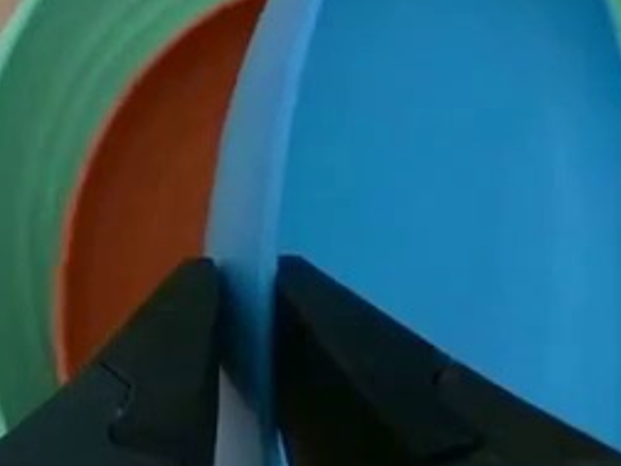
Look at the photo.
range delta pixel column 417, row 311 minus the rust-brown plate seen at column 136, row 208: -4.6cm
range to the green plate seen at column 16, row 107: 19.0cm
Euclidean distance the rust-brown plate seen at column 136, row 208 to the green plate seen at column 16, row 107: 4.2cm
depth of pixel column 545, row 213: 19.1cm
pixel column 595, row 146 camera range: 19.5cm
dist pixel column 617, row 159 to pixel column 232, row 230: 12.4cm
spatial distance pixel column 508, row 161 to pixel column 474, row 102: 1.7cm
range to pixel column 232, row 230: 10.2cm
